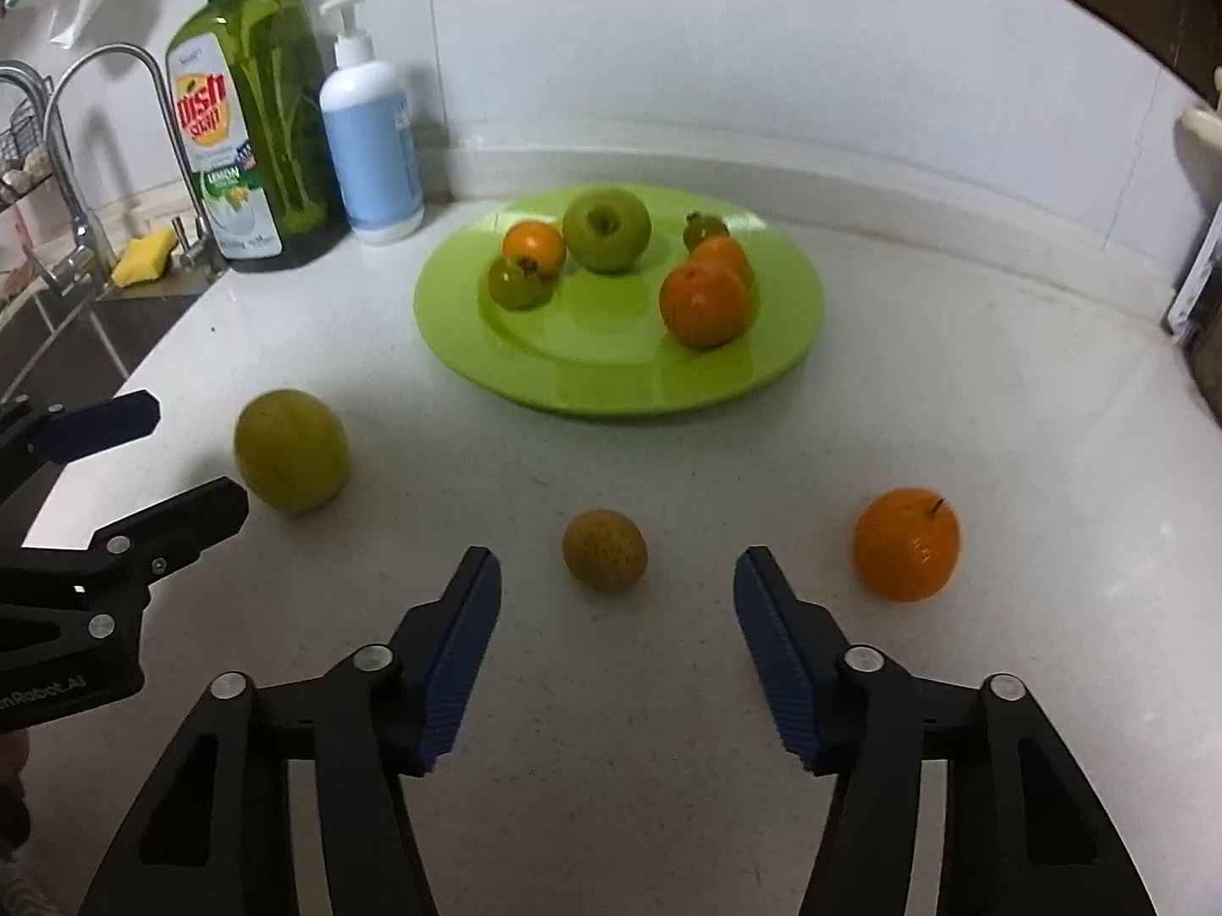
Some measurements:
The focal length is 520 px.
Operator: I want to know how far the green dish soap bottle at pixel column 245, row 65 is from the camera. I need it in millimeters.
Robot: About 213 millimeters from the camera.
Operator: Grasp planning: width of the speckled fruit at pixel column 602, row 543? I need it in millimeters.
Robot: About 29 millimeters across.
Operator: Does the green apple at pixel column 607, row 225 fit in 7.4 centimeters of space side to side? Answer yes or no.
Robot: Yes.
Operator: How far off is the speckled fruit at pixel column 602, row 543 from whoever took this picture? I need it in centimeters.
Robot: The camera is 16.2 centimeters from the speckled fruit at pixel column 602, row 543.
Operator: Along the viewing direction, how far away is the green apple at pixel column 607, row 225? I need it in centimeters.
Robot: Roughly 27.3 centimeters.
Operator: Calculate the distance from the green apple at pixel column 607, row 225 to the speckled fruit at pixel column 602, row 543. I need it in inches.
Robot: approx 7.2 inches
